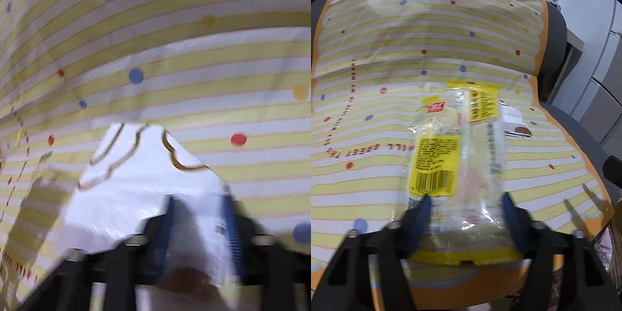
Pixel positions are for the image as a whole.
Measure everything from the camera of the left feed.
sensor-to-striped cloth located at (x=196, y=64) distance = 0.161 m
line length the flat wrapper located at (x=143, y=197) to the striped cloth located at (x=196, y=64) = 0.119 m
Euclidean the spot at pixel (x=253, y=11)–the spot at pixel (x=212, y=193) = 0.147 m
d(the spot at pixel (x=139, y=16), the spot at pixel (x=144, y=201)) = 0.151 m
